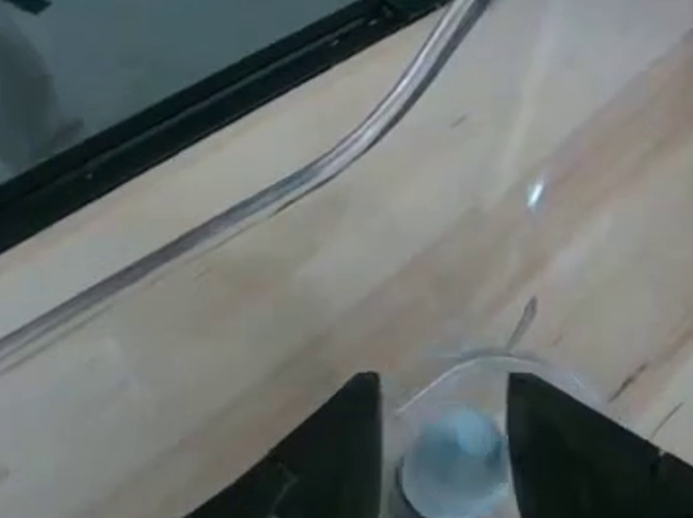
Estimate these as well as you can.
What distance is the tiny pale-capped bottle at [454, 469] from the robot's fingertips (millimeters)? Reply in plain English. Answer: Around 21 millimetres, I'd say.
